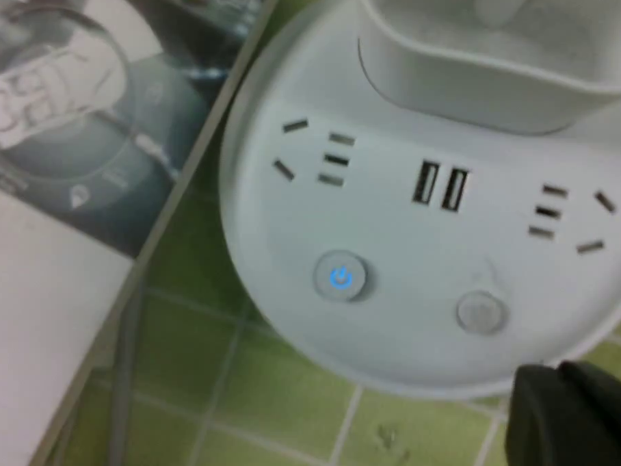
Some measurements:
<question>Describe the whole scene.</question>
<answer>A round white power strip with sockets, two USB ports and two round buttons, one glowing with a blue power symbol, sits on a green tiled surface. A raised white compartment stands at its top, and a flat item printed with a grey picture that includes a car lies to the left. Something dark pokes into the lower right corner.</answer>
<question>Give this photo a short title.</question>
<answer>Round white power strip on green tiles</answer>
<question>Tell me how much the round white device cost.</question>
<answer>The photo doesn't show what the device cost, so I can't tell.</answer>
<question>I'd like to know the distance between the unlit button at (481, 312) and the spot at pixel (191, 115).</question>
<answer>It's about 4.2 in.</answer>
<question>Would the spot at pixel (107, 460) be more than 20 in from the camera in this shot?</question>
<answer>No.</answer>
